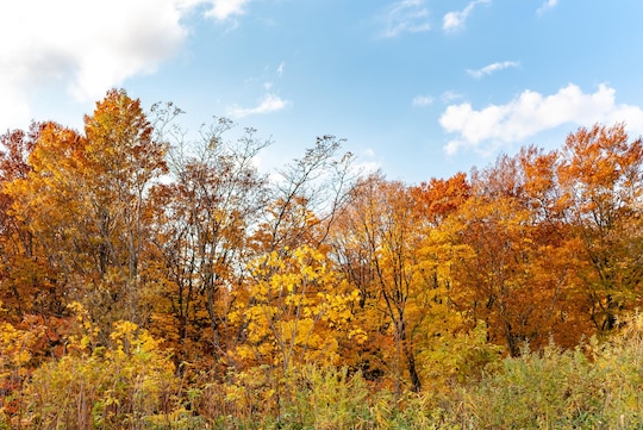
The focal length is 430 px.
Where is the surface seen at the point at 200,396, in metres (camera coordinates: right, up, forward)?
(-1.36, -2.03, 4.74)

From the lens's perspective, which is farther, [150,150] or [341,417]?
[150,150]

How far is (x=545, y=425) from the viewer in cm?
386

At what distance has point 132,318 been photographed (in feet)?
31.2

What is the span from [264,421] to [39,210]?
11104 mm

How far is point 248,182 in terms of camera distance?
1270 centimetres

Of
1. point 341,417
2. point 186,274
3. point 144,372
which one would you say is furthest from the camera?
point 186,274

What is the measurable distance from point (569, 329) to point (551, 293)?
1493mm

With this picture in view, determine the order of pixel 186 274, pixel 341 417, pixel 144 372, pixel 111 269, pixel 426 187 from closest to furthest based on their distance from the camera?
pixel 341 417 < pixel 144 372 < pixel 111 269 < pixel 186 274 < pixel 426 187

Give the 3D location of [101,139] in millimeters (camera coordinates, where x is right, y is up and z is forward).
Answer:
(-6102, 2077, 11851)

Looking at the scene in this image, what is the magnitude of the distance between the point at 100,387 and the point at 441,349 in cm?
756

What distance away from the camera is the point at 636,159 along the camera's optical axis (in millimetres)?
17273

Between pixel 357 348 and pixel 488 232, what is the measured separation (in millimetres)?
5504

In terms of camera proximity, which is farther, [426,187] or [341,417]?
[426,187]

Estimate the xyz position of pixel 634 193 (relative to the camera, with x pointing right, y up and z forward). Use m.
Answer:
(11.29, 0.76, 16.26)

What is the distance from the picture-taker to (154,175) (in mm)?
12231

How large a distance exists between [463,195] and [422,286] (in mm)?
10083

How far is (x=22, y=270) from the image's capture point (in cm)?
1306

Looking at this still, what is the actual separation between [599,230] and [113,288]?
1653cm

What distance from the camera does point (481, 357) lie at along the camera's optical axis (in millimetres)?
9798

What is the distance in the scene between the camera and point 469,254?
13.5 meters

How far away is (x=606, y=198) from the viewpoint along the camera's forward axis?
16.6m

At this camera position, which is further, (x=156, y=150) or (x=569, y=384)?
(x=156, y=150)
